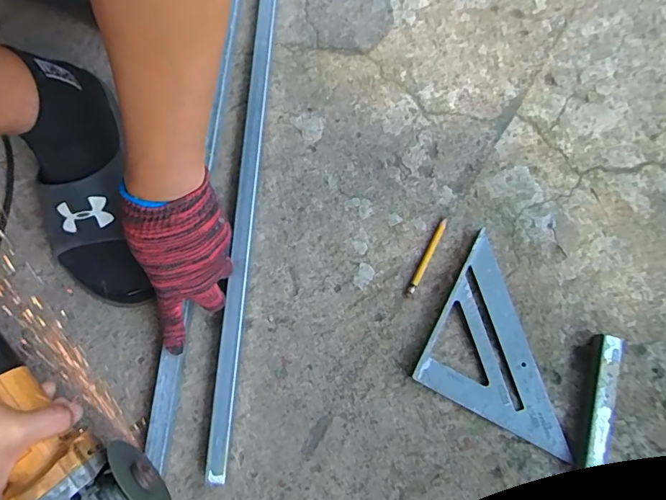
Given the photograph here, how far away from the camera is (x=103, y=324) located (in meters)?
0.493

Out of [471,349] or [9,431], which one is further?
[471,349]

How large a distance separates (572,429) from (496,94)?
382 millimetres

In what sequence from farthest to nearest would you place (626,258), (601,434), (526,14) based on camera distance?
(526,14), (626,258), (601,434)

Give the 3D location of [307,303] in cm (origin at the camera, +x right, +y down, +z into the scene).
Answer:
(-2.9, 5.9, 49.7)

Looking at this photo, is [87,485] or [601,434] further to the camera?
[601,434]

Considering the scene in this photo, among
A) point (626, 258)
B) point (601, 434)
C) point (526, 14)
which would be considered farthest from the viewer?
point (526, 14)

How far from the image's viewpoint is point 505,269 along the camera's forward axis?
50.1 centimetres

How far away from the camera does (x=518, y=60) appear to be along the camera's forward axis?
55.5cm

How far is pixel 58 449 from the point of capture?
378mm

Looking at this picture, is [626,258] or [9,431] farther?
[626,258]

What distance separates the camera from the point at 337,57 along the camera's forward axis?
560 mm

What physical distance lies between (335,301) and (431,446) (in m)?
0.178

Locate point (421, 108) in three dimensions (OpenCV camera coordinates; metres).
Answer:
(0.107, -0.170, 0.546)

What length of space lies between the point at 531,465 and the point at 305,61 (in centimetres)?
51.7

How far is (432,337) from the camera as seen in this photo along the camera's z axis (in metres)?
0.478

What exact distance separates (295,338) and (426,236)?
7.26 inches

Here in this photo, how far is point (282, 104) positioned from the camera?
549mm

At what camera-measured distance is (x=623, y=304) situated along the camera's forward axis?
48.9cm

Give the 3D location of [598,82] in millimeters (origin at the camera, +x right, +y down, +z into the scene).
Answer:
(320, -202, 546)

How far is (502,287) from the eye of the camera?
49.1 centimetres

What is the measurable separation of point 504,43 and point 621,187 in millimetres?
222

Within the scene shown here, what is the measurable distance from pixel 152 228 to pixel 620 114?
1.757ft
